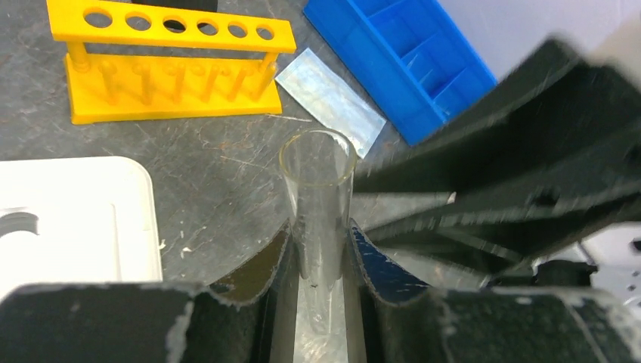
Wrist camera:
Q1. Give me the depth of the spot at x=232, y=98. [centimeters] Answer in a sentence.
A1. The spot at x=232, y=98 appears at a camera distance of 40.5 cm.

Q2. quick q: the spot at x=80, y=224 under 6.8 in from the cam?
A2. No

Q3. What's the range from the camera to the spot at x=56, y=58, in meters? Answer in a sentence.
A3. In camera coordinates, the spot at x=56, y=58 has a depth of 0.346 m.

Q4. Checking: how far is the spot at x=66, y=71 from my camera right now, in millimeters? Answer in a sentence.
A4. From the viewpoint of this photo, the spot at x=66, y=71 is 346 mm away.

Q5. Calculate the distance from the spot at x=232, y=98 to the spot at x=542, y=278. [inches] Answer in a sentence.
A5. The Euclidean distance from the spot at x=232, y=98 to the spot at x=542, y=278 measures 19.2 in.

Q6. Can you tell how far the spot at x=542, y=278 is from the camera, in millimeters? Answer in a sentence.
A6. The spot at x=542, y=278 is at a depth of 458 mm.

